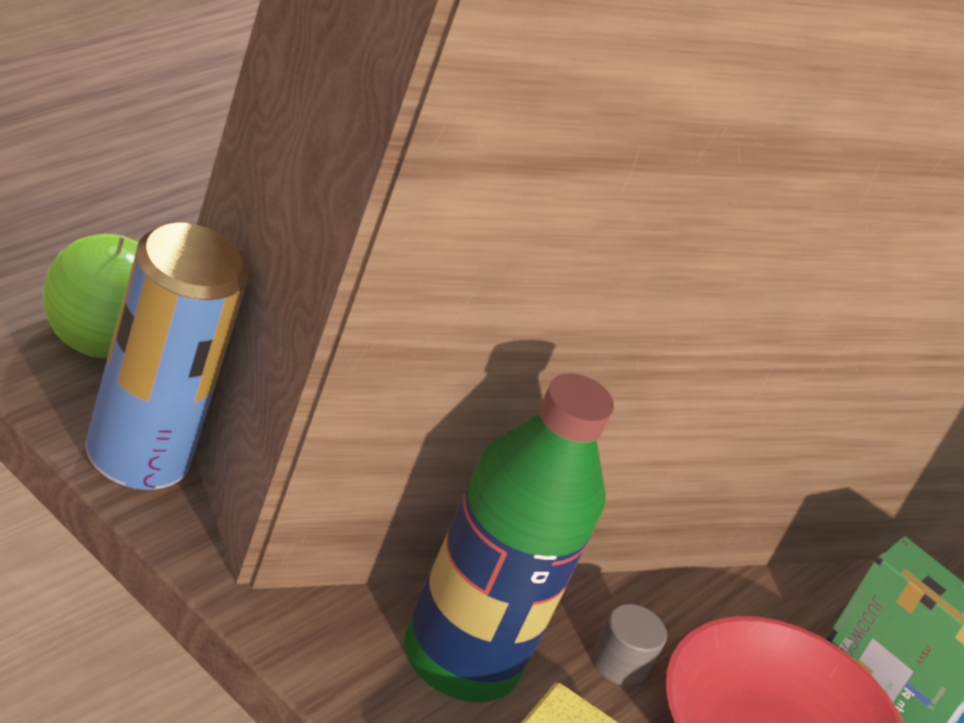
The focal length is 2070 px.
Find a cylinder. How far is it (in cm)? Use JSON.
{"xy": [629, 645], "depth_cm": 100.8}
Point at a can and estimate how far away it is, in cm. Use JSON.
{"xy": [166, 355], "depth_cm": 96.1}
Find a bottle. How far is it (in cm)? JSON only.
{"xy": [512, 546], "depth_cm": 92.1}
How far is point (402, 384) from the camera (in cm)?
93.0
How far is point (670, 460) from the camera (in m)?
1.03
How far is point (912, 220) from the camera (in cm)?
96.7
